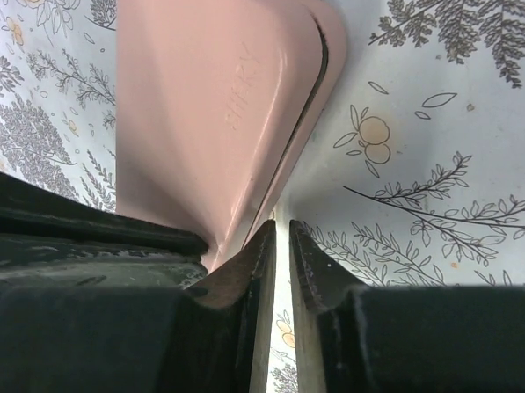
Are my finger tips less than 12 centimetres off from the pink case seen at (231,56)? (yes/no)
Yes.
